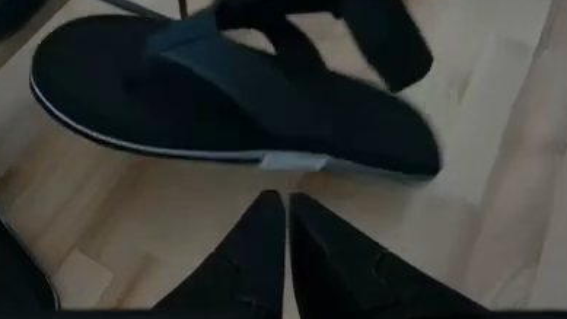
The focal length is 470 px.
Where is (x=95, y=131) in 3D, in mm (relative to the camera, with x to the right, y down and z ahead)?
(-103, -15, 249)

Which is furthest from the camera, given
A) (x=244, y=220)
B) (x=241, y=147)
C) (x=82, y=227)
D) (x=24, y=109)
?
(x=24, y=109)

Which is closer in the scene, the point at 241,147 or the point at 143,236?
the point at 241,147

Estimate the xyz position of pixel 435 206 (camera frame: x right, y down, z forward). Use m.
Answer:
(0.123, 0.038, 0.401)

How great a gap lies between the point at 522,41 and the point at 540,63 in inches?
1.18

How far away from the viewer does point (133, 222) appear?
0.377m

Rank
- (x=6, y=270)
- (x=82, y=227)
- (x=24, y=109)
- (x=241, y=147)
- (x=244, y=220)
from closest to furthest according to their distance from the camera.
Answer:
(x=244, y=220), (x=241, y=147), (x=6, y=270), (x=82, y=227), (x=24, y=109)

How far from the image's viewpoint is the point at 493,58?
48.3 cm

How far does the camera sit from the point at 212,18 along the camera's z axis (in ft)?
0.950

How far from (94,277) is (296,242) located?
309 millimetres

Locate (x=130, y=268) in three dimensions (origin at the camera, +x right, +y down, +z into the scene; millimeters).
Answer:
(-119, 85, 360)

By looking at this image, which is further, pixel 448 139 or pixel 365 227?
pixel 448 139

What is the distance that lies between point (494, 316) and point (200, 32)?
275 mm

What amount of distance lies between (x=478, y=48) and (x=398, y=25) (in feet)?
0.988

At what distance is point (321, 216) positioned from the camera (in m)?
0.092

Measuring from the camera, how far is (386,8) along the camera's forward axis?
227 millimetres

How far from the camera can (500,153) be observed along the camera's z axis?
431mm

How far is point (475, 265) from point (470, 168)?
0.280ft

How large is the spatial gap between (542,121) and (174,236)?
13.67 inches

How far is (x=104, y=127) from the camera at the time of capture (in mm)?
252

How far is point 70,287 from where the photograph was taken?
0.350 m

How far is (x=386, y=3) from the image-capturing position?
0.747ft

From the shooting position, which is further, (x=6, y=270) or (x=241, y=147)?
(x=6, y=270)
